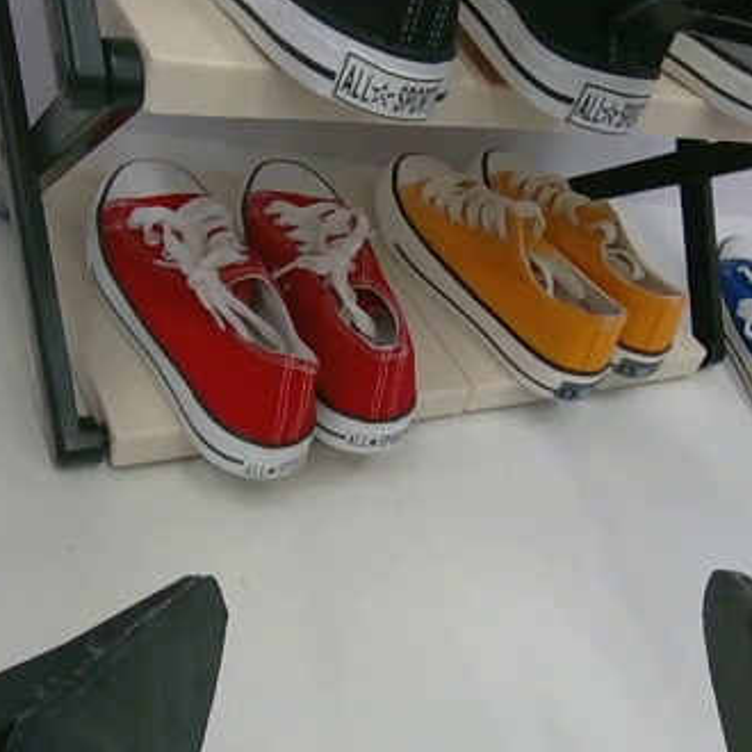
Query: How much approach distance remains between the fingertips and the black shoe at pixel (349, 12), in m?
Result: Around 0.239 metres forward.
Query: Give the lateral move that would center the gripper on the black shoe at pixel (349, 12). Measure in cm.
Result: 4.0 centimetres to the left, roughly.
